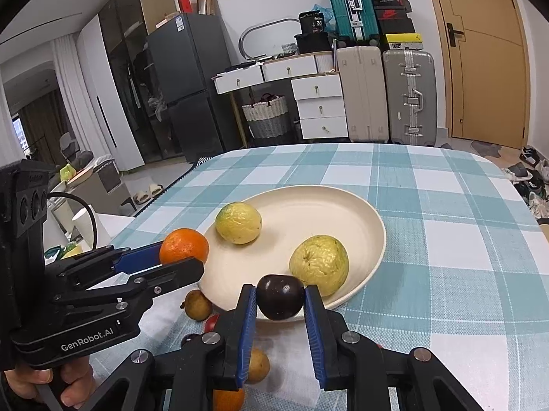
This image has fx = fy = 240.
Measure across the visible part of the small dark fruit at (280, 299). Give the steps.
Real size ≈ 2.4 cm
Endpoints: (280, 275), (280, 320)
Apparent size = 320 - 275 = 45 px
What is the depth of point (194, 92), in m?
1.678
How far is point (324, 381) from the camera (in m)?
0.064
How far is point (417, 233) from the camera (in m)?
0.243
